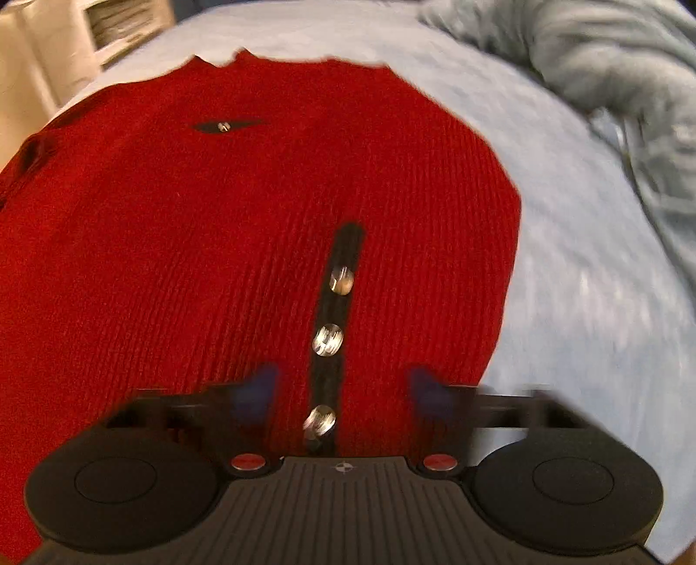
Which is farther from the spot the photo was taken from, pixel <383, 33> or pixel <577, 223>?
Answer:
pixel <383, 33>
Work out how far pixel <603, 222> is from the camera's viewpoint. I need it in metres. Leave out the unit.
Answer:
0.226
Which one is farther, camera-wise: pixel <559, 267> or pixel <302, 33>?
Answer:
pixel <302, 33>
